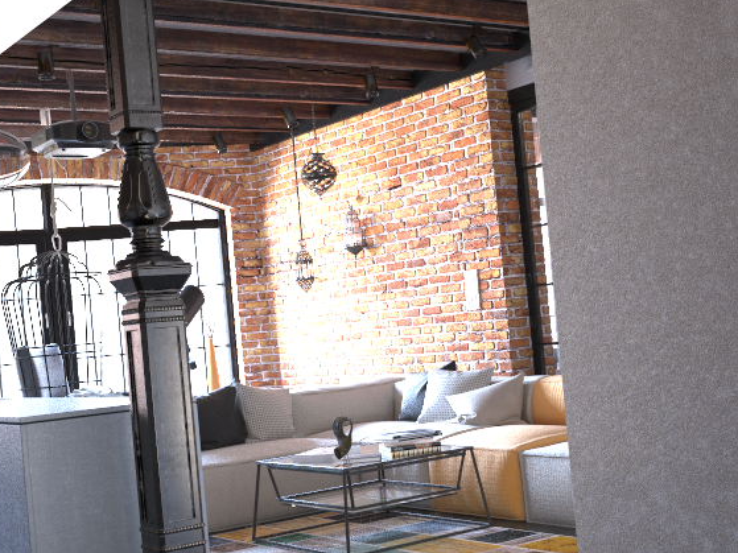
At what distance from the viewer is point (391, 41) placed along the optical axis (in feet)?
21.7

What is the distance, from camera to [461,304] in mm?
7755

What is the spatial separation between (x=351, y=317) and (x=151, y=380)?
533cm

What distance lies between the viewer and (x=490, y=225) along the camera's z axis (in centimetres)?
749

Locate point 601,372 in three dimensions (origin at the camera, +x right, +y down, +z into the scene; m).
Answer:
(0.38, 0.16, 1.91)

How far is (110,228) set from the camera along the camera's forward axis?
9711 millimetres

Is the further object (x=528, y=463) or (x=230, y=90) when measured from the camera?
(x=230, y=90)

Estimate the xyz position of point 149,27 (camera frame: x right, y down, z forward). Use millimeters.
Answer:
(-671, -763, 3603)

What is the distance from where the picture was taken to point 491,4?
6336mm

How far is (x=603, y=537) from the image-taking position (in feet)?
6.32

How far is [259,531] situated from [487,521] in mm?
1202

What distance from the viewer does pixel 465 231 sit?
768 cm

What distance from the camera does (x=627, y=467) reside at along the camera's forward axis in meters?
1.88

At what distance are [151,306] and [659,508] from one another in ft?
6.67

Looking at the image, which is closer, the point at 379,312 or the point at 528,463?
the point at 528,463

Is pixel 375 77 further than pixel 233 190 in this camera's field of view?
No

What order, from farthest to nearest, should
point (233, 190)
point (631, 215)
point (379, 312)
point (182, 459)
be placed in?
point (233, 190) → point (379, 312) → point (182, 459) → point (631, 215)

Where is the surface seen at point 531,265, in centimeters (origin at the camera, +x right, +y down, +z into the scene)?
(104, -7, 748)

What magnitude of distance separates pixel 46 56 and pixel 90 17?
1.55 ft

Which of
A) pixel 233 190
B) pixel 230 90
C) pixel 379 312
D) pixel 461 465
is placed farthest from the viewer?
pixel 233 190

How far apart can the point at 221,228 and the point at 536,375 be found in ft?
11.6

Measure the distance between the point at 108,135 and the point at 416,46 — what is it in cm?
199

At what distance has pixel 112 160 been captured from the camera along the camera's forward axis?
9473 mm
